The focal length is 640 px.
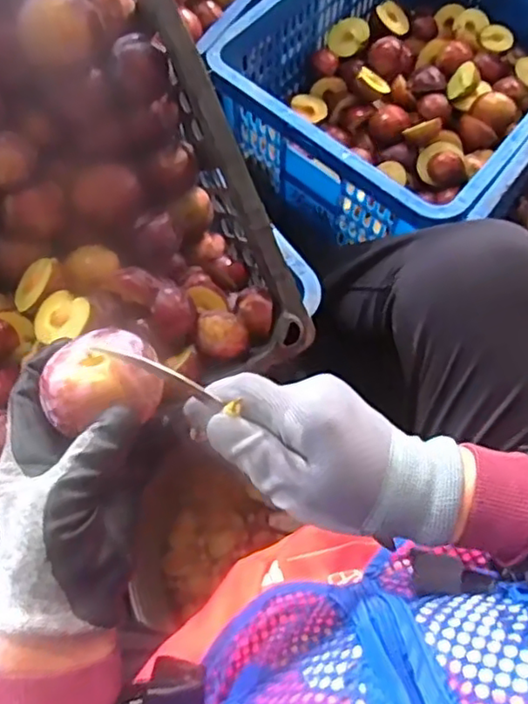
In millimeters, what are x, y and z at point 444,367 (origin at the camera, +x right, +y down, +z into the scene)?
(147, 11, 516)

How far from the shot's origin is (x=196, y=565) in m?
0.720

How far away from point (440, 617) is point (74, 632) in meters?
0.175

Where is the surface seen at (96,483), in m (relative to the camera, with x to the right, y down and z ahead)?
(-0.086, 0.066, 0.337)

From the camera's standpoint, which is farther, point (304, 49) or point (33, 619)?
point (304, 49)

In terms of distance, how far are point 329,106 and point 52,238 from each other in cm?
50.1

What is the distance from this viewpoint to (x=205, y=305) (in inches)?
21.59

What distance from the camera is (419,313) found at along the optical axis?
0.540 m

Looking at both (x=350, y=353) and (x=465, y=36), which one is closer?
(x=350, y=353)

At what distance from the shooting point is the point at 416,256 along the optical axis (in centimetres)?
55.1

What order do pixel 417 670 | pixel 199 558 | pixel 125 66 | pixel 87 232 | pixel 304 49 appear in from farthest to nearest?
pixel 304 49
pixel 199 558
pixel 87 232
pixel 125 66
pixel 417 670

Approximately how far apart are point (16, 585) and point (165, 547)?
0.412 meters

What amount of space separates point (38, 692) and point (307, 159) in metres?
0.611

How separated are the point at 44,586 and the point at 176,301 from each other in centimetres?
26.4

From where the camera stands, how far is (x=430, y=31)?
0.961m

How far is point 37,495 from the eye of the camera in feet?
1.071

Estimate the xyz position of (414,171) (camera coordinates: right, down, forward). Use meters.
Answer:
(0.210, -0.253, 0.865)

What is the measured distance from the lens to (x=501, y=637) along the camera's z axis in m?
0.277

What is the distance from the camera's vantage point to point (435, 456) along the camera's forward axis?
342mm

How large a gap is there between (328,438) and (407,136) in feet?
2.181

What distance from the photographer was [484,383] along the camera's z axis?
1.627 feet

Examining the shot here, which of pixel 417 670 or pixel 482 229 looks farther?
pixel 482 229

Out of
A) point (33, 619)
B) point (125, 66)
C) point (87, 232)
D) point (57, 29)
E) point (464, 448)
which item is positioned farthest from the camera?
point (87, 232)
